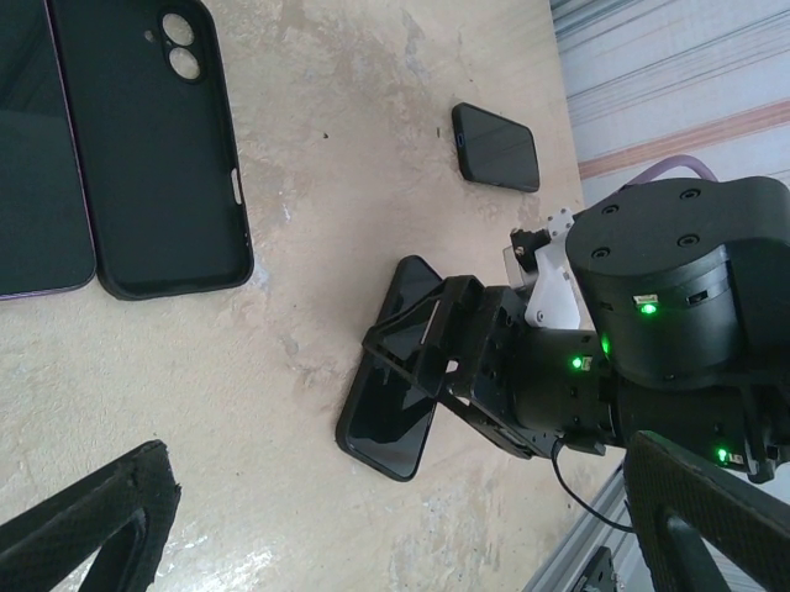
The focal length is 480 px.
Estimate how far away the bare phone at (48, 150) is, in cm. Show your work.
True size ≈ 10.6 cm
Endpoints: (48, 32), (48, 292)
Size in pixels = 292 − 32 = 260 px
Distance from the camera = focal length × true size / size in pixels = 480 × 10.6 / 260 = 19.6 cm
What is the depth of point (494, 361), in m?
0.24
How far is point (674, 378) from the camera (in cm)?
18.0
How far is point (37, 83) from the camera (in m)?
0.19
